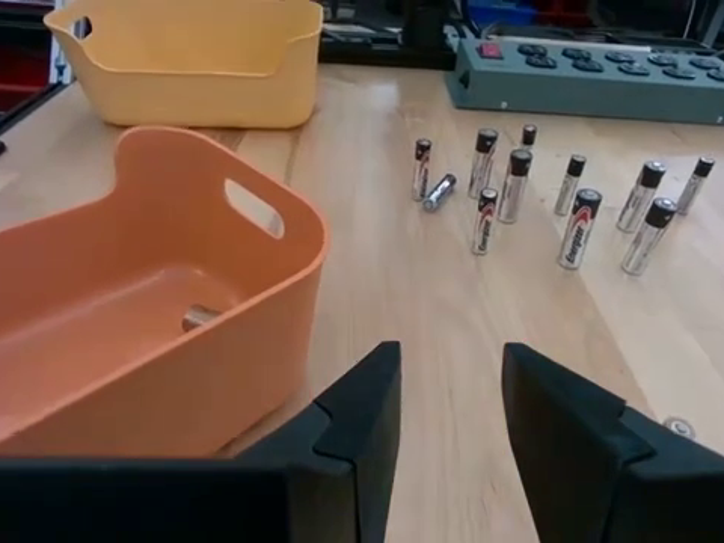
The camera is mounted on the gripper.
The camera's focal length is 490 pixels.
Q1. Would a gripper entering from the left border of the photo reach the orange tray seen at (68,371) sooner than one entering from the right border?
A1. Yes.

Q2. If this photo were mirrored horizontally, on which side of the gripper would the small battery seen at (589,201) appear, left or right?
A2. Left.

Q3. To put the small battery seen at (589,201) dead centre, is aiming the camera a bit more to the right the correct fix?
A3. Yes.

